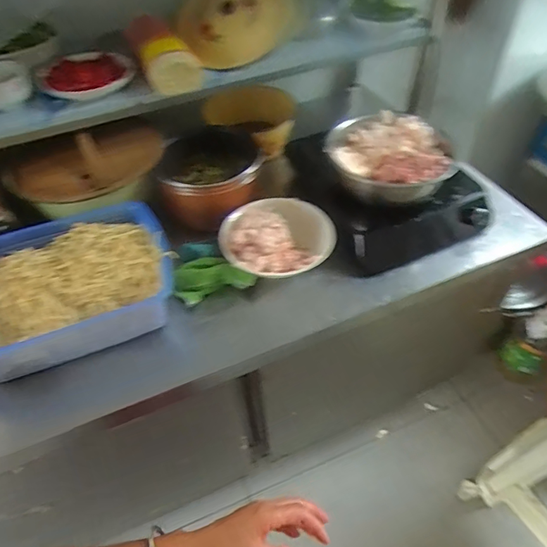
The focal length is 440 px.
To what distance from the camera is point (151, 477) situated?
3.096ft

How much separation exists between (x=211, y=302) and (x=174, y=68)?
18.39 inches

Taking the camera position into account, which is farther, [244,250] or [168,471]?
[168,471]

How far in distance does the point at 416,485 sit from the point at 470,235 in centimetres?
88.0

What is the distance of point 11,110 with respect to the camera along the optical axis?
0.925 m

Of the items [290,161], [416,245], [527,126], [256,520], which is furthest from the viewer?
[527,126]

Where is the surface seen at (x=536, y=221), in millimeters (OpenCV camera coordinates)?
(604, -118, 1007)

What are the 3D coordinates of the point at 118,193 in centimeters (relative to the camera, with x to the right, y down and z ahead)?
(-32.0, -16.5, 90.3)

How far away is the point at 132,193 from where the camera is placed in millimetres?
924

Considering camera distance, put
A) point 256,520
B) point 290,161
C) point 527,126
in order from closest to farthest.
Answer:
point 256,520
point 290,161
point 527,126

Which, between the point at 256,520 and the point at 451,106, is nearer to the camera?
the point at 256,520

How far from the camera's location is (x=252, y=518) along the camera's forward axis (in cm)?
46.4

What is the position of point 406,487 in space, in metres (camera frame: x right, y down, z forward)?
(0.427, 0.688, 1.412)

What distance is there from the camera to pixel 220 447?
3.236 ft

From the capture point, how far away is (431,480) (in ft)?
4.596

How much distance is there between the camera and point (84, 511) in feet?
3.021

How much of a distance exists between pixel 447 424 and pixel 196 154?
3.859 feet

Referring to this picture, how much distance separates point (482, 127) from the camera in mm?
1661

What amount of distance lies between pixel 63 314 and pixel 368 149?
27.53 inches

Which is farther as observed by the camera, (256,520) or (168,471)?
(168,471)

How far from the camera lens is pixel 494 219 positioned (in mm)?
980

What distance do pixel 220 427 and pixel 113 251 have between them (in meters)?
0.436

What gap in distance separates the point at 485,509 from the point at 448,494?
10.7 cm
